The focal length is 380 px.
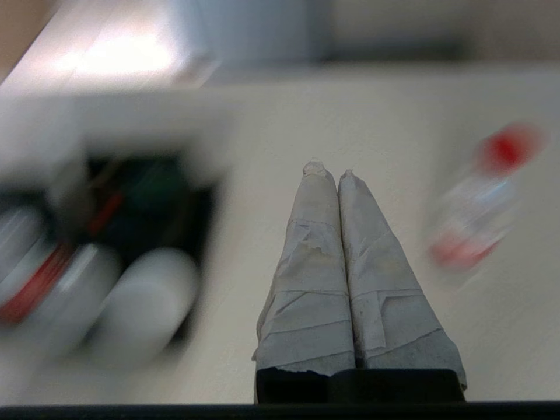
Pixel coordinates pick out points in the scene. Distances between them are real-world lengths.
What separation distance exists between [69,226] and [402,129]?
1.514ft

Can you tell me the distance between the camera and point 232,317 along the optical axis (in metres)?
0.43

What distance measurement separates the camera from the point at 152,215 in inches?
18.70

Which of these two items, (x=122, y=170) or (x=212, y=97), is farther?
(x=212, y=97)

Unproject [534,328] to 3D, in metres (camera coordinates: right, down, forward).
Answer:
(0.276, 0.128, 0.385)

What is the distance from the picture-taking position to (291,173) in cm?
53.0

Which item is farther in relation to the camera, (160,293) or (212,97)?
(212,97)

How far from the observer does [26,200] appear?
38.1 centimetres

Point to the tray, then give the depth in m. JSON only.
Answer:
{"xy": [104, 245], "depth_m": 0.466}

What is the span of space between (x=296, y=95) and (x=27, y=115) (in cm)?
42.6

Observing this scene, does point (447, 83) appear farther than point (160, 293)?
Yes

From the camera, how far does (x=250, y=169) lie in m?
0.54

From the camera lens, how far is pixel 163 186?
1.582 feet

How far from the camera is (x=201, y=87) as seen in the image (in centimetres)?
64.6

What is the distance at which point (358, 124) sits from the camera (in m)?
0.56

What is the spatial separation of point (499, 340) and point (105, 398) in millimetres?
411

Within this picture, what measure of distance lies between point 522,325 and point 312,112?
39.5cm

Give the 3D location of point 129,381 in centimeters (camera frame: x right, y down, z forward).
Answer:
(-15.1, 17.3, 38.4)
